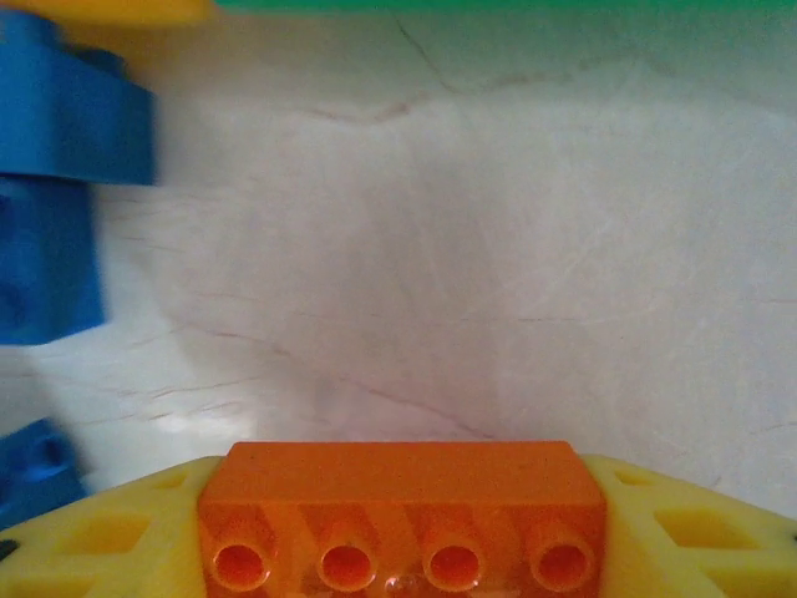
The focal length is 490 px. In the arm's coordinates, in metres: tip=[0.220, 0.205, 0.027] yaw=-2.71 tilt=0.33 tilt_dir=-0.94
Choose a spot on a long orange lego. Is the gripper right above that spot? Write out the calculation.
Long orange lego: pixel (427, 517)
Where the gripper would land: (400, 485)
Error right in the image: about 0.006 m
Error up in the image: about 0.005 m (measured in the arm's xy plane; from this camera angle, the point appears below the landing spot)
Image right, in the arm's axes = (cos(yaw), sin(yaw)) = (cos(-2.71), sin(-2.71)) = (-0.908, -0.418)
Image up, in the arm's axes = (-sin(yaw), cos(yaw)) = (0.418, -0.908)
Move = error right * image right + error up * image up = 0.006 * (-0.908, -0.418) + 0.005 * (0.418, -0.908) = (-0.003, -0.007) m
New position = tip + move = (0.220, 0.205) + (-0.003, -0.007) = (0.217, 0.198) m
Distance to move = sqrt((-0.003)^2 + (-0.007)^2) = 0.008 m
Lined up (within 0.02 m)? 0.008 < 0.02, so yes
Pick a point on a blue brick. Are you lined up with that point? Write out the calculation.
Blue brick: pixel (76, 121)
Where the gripper would land: (400, 485)
Error right in the image: about -0.052 m
Error up in the image: about 0.067 m
Image right, in the arm's axes = (cos(yaw), sin(yaw)) = (cos(-2.71), sin(-2.71)) = (-0.908, -0.418)
Image up, in the arm's axes = (-sin(yaw), cos(yaw)) = (0.418, -0.908)
Move = error right * image right + error up * image up = -0.052 * (-0.908, -0.418) + 0.067 * (0.418, -0.908) = (0.075, -0.039) m
New position = tip + move = (0.220, 0.205) + (0.075, -0.039) = (0.295, 0.166) m
Distance to move = sqrt(0.075^2 + (-0.039)^2) = 0.085 m
Lined up (within 0.02 m)? 0.085 >= 0.02, so no
